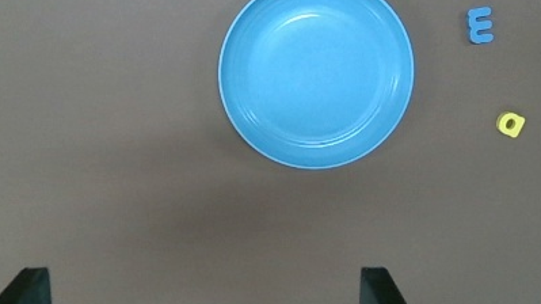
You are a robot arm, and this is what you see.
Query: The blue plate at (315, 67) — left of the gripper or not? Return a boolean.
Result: False
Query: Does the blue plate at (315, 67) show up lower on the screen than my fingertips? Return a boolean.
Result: False
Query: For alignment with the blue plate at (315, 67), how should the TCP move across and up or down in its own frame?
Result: 8.7 cm right; 4.2 cm up
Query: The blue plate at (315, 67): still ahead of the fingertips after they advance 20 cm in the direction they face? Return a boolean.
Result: True
